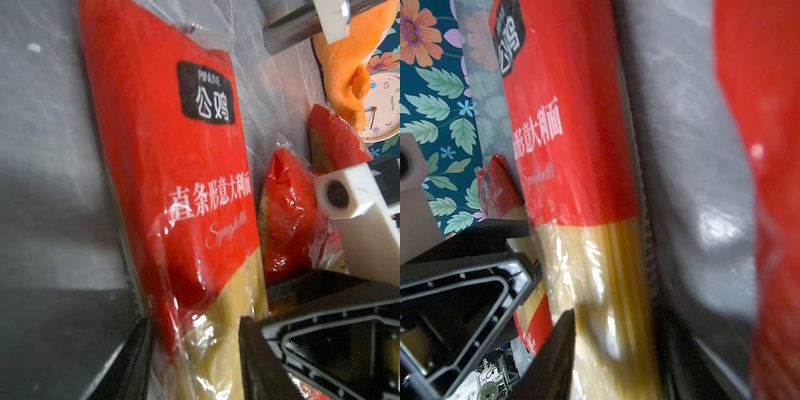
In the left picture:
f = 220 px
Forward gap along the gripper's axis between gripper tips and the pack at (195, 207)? About 2.0 centimetres, forward only.
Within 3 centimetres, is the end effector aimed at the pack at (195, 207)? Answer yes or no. No
